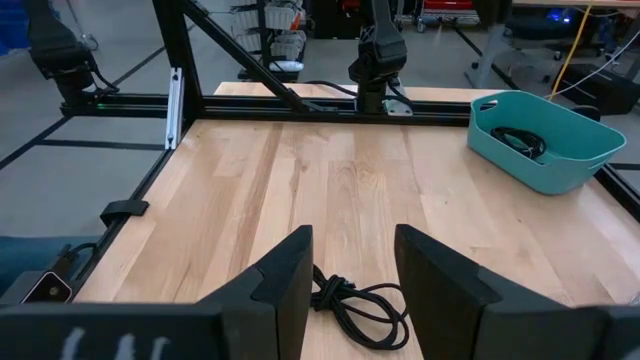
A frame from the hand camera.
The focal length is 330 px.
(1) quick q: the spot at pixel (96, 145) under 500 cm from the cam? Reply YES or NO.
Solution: YES.
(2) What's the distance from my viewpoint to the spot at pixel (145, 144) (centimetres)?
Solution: 206.3 cm.
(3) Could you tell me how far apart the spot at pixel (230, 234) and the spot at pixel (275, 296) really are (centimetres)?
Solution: 37.8 cm.
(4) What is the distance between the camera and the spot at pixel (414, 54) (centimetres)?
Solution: 331.5 cm.
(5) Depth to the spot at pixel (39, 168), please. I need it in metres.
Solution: 1.862 m.
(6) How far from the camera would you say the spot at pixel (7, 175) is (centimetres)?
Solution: 180.9 cm.
